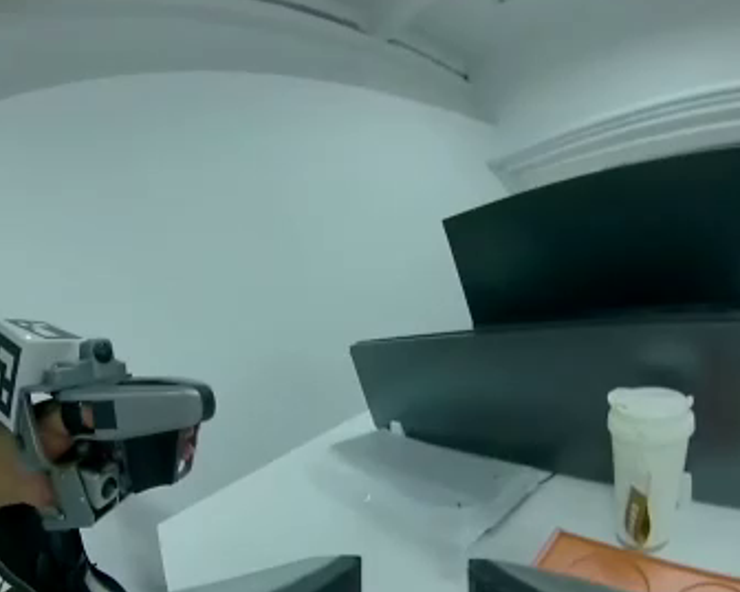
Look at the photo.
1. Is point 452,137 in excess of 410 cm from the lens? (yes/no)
no
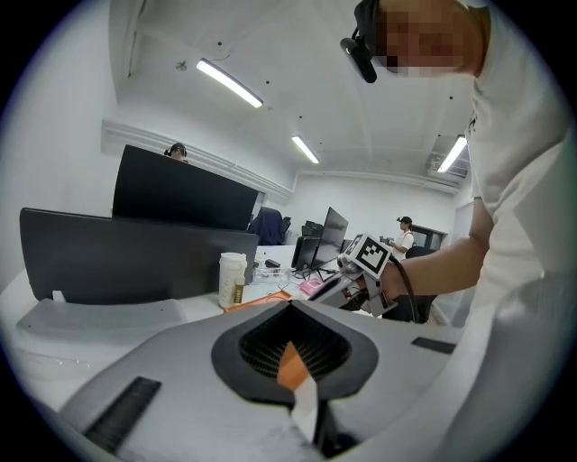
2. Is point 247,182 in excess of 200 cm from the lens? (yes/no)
yes
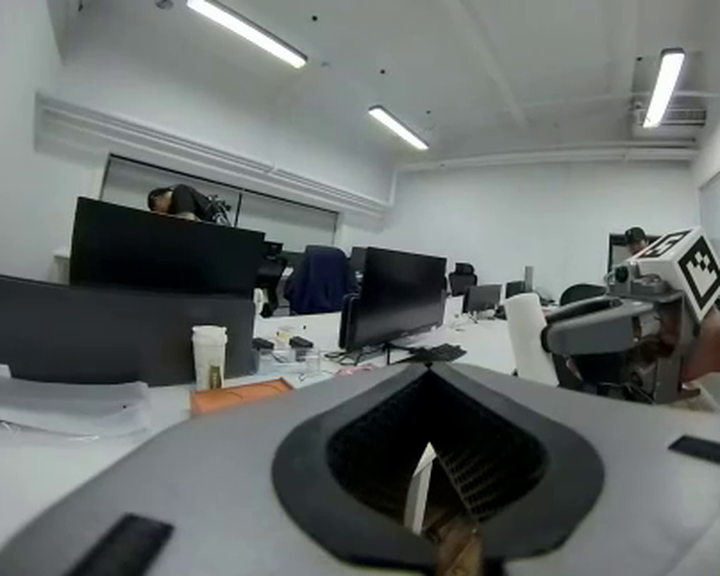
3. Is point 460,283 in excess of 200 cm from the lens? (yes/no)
yes
